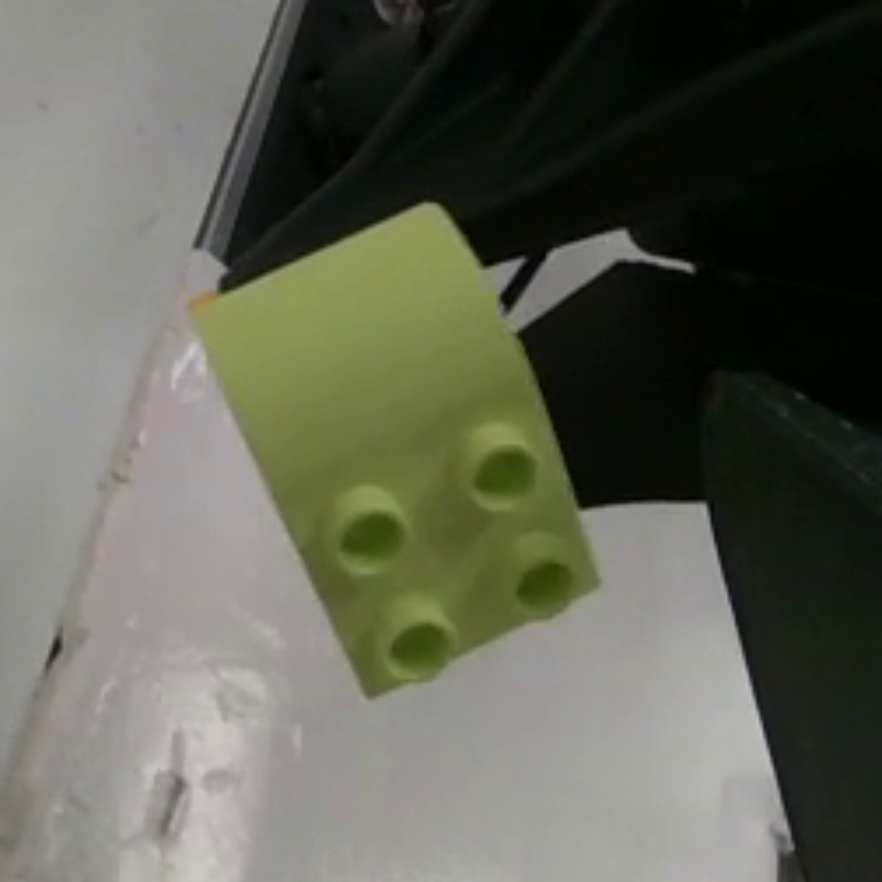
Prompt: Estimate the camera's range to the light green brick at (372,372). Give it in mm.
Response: 148 mm

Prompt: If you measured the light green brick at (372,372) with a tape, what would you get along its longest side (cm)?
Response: 4.8 cm

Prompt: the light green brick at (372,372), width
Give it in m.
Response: 0.031 m

